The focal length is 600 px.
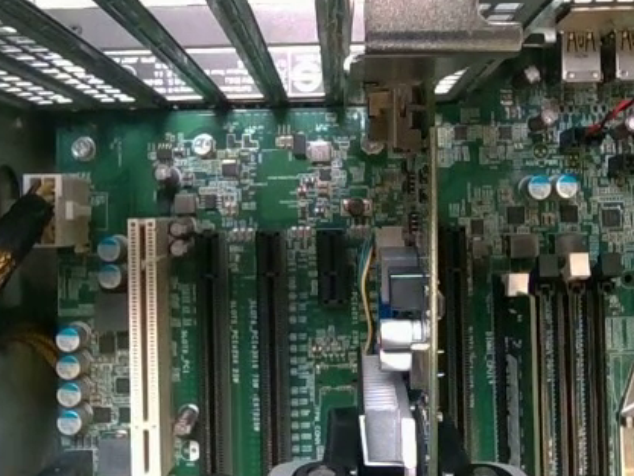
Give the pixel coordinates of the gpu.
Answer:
(405,295)

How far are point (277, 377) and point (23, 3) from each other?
0.141 meters

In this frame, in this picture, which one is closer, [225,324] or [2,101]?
[2,101]

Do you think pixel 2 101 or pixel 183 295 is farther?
pixel 183 295

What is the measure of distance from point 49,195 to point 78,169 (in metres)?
0.026

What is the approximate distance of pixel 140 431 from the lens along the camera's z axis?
200 mm

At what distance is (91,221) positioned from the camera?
0.210m

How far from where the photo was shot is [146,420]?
200 mm

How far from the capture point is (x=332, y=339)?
0.209m

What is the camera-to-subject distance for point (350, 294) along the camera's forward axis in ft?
0.681

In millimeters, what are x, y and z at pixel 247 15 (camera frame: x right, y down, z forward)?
(-14, -45, 120)

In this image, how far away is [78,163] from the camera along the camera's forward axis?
21.1 cm

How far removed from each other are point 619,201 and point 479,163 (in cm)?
5.1

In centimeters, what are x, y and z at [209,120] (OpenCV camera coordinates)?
(-3.8, -4.1, 20.9)

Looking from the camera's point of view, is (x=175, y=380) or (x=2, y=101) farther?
(x=175, y=380)

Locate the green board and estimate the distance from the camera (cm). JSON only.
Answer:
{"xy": [619, 183], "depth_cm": 20.4}

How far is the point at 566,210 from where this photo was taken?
0.204 metres

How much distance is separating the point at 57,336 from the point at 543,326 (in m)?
0.164

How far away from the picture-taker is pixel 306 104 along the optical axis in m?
0.205
